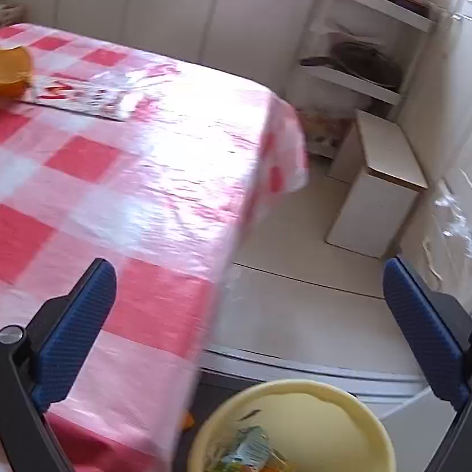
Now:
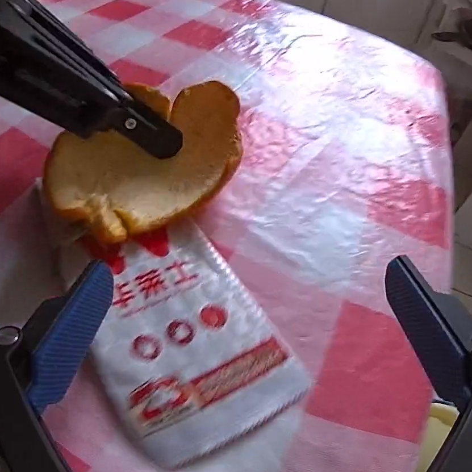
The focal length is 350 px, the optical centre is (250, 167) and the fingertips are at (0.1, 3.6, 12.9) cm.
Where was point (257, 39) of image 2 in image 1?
[105, 84]
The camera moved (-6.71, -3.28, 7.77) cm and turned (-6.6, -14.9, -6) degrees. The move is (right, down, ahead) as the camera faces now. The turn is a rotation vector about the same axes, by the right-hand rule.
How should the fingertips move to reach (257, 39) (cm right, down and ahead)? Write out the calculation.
Same point in image 1: (105, 84)
Lens distortion: too large to triangulate
Depth ≈ 33.3 cm
Right of the camera ≈ 0.7 cm
Down from the camera ≈ -12.8 cm
From the fingertips = (right, down, depth) − fingertips = (0.7, -12.8, 33.3) − (0.1, 3.6, 12.9) = (0.6, -16.4, 20.4) cm
If I closed now, would that point be between the fingertips? no
